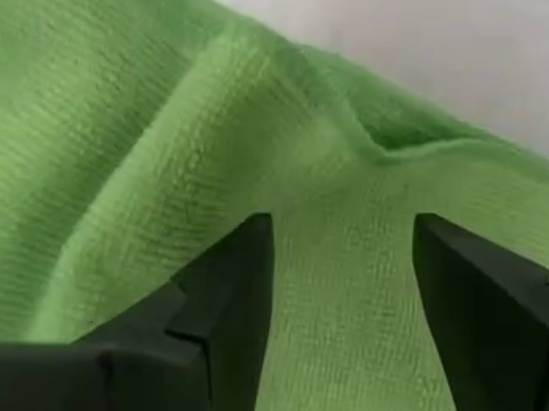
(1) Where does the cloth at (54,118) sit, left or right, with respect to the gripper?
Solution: Left.
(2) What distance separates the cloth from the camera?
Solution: 12.6 cm.
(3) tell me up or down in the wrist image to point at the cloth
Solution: Up.
